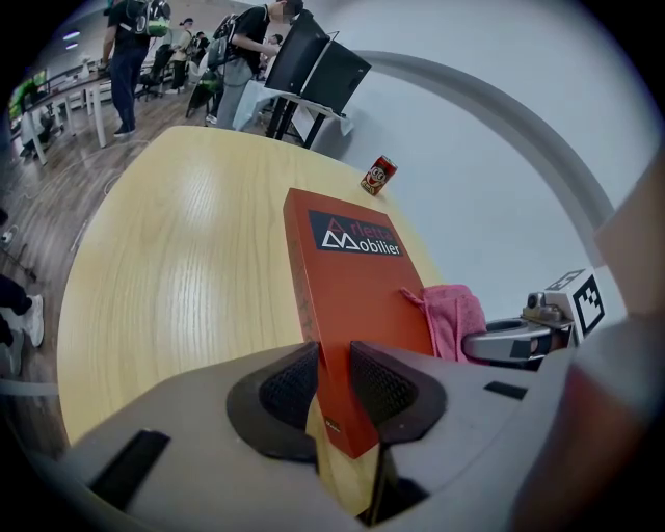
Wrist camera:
- How far does the surface at <300, 140> lie from the point of view of this shot?
1. 219.1 cm
2. 307.5 cm
- 1. 219.1 cm
- Between the surface at <214, 219> and the surface at <211, 335>, what's the distance?
1. 3.2 cm
2. 11.6 cm
3. 6.0 cm
- 2. 11.6 cm
- Seen from the camera, which is farther off, the surface at <399, 281> or the surface at <214, 219>?
1. the surface at <214, 219>
2. the surface at <399, 281>
- 2. the surface at <399, 281>
- For this photo, is the surface at <376, 373> or the surface at <381, 341> closer to the camera?
1. the surface at <381, 341>
2. the surface at <376, 373>
- 2. the surface at <376, 373>
- whether the surface at <245, 247> is farther from the viewer than the surface at <211, 335>
1. No
2. Yes
- 2. Yes
- Using depth, how far is the surface at <381, 341> from the surface at <245, 247>?
1. 9.1 cm
2. 15.6 cm
3. 26.8 cm
- 2. 15.6 cm
- Compute the norm of the vector from the surface at <399, 281> to the surface at <300, 140>.
1. 509.2 cm
2. 296.4 cm
3. 172.6 cm
4. 874.7 cm
- 2. 296.4 cm
